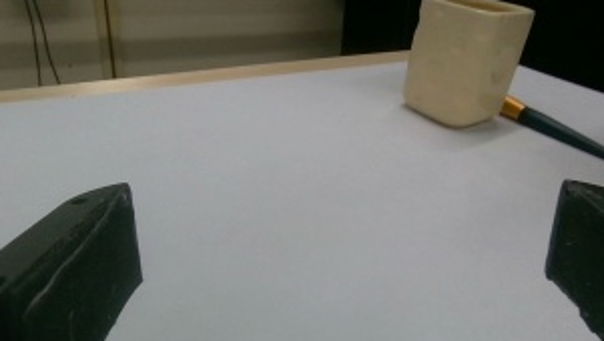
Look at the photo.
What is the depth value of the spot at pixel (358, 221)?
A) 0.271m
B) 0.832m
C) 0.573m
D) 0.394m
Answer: A) 0.271m
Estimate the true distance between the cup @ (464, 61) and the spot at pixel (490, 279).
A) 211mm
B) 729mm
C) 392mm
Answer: A) 211mm
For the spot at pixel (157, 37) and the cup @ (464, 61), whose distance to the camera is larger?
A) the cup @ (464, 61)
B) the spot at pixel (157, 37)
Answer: B) the spot at pixel (157, 37)
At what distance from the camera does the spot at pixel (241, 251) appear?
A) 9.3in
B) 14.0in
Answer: A) 9.3in
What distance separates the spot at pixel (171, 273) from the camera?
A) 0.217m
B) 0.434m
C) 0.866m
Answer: A) 0.217m
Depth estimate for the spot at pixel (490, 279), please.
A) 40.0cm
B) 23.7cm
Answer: B) 23.7cm
